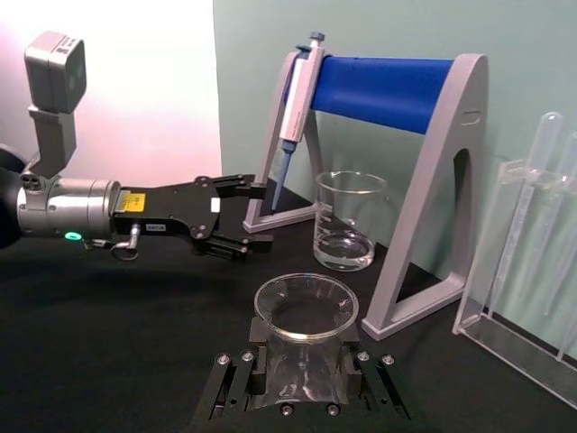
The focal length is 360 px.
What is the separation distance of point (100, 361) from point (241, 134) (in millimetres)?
710

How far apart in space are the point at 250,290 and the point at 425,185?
0.237 meters

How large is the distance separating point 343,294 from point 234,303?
266 millimetres

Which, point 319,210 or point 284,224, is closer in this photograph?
point 319,210

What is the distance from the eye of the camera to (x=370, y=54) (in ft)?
1.666

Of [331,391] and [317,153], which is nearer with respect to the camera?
[331,391]

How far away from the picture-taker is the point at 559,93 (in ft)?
1.058

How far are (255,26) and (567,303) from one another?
0.735 meters

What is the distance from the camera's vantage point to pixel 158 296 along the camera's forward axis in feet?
1.373

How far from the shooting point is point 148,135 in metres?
0.987

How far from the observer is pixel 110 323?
1.226 feet

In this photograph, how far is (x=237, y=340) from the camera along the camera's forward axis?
35.8cm

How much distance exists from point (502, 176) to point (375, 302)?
0.168 meters

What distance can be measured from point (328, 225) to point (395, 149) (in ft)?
0.496

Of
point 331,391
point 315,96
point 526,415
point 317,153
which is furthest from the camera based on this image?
point 317,153

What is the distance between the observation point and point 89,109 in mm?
901

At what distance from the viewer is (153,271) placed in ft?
1.530

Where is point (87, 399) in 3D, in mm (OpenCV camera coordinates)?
(-163, 150, 290)

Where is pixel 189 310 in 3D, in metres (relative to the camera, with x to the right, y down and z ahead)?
(-0.108, 0.105, 0.396)

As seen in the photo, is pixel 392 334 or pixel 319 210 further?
pixel 319 210

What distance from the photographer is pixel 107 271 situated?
46.3 cm

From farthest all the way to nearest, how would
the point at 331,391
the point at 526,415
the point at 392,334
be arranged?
the point at 392,334 → the point at 526,415 → the point at 331,391

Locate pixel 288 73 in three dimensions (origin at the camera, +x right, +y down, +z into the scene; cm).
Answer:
(0.4, -20.0, 49.5)
